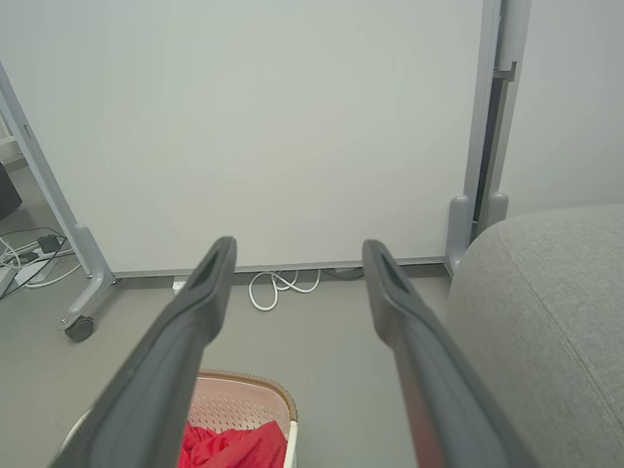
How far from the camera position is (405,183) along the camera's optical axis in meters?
0.695

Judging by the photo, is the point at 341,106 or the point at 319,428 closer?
the point at 319,428

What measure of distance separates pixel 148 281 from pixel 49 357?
31.1 cm

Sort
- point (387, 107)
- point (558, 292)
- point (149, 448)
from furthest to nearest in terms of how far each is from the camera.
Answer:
point (387, 107), point (558, 292), point (149, 448)

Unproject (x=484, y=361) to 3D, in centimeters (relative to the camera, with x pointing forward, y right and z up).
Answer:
(34.6, 18.7, -13.9)

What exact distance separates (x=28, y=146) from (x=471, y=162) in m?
1.004

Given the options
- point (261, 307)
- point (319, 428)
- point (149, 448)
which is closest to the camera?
point (149, 448)

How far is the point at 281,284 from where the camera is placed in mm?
884

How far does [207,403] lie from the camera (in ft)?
1.667

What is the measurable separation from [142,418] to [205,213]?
75.7 cm

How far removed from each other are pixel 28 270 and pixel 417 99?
1369 mm

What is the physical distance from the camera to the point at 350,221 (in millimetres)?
752

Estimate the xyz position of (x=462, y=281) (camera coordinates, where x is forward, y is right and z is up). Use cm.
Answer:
(43.8, 20.5, -6.5)

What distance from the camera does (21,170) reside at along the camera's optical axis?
7.427 feet

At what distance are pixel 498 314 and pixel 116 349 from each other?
81.2 cm

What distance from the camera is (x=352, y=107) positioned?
2.035 feet

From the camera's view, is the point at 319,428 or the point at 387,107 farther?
the point at 387,107

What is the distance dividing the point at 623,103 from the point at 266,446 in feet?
2.725

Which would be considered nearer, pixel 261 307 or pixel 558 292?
pixel 558 292

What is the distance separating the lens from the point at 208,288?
81mm

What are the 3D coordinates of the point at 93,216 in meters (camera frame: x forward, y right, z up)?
(0.800, -0.571, 0.047)

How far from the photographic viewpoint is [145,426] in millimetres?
54

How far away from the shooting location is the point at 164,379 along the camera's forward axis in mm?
62
